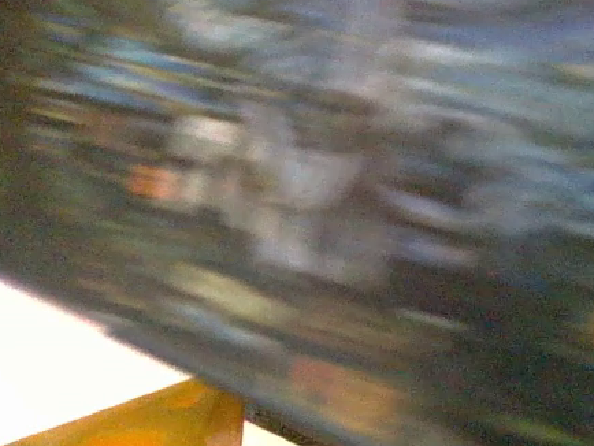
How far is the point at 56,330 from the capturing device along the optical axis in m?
0.151

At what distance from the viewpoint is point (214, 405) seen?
0.260ft

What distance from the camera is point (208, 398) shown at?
0.081m

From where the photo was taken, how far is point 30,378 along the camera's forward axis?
15.4 cm

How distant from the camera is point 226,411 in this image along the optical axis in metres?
0.082

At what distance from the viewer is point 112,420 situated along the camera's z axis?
0.247 feet

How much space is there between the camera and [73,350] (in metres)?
0.148

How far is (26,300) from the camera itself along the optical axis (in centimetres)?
15.7
